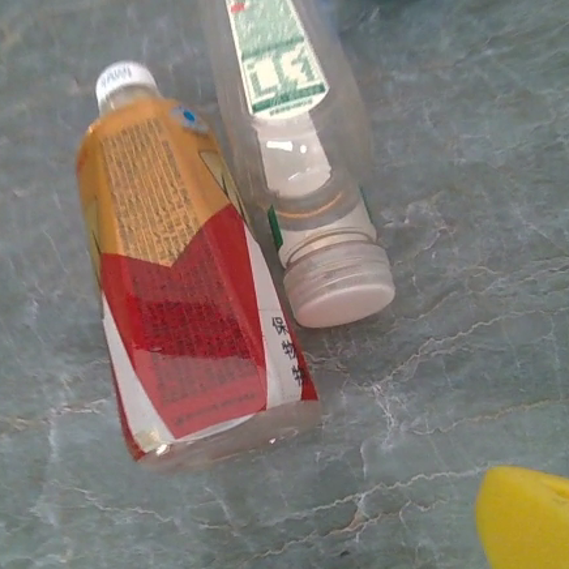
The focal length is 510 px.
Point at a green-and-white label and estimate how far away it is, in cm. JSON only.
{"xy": [283, 77], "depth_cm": 20.2}
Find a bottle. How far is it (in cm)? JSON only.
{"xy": [213, 381], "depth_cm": 15.9}
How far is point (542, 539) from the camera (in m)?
0.077
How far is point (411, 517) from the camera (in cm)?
19.2
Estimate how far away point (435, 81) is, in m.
0.256
